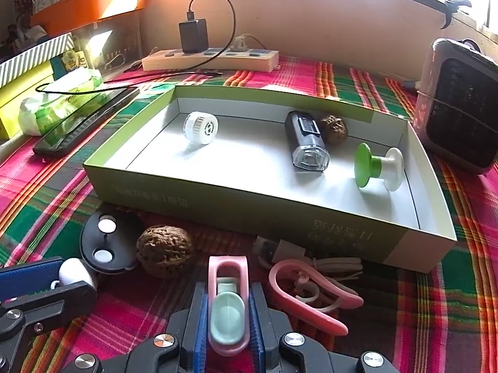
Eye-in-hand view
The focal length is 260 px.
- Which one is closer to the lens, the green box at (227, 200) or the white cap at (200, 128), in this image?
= green box
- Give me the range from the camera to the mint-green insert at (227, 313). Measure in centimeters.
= 10.1
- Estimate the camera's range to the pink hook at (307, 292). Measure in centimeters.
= 12.0
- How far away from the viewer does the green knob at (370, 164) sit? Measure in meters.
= 0.154
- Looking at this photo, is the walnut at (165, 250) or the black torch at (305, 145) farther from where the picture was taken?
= black torch
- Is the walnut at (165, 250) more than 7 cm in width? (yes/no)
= No.
